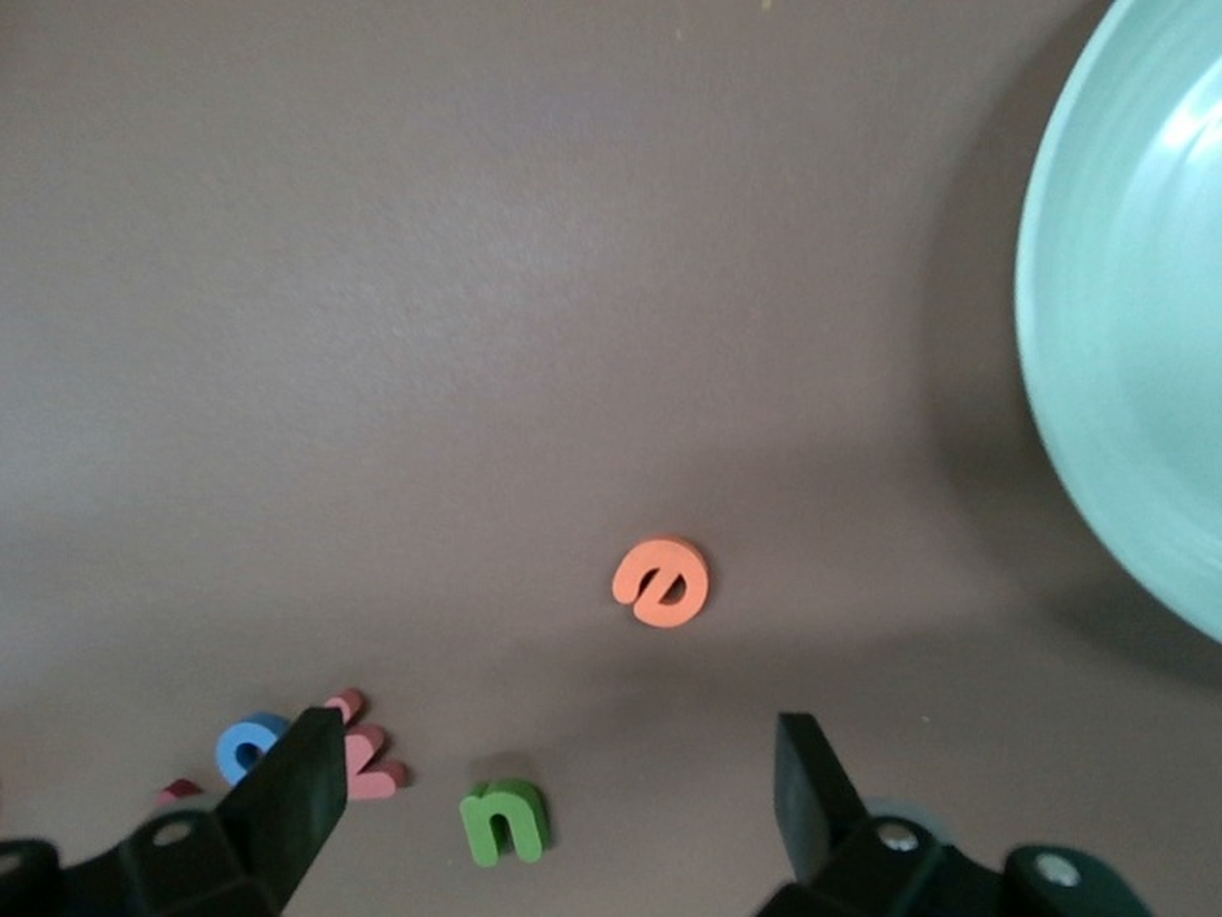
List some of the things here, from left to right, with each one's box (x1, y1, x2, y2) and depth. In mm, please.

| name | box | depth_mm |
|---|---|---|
| green letter n | [460, 779, 550, 867] | 227 |
| orange letter | [613, 537, 708, 629] | 216 |
| turquoise bowl | [1016, 0, 1222, 640] | 180 |

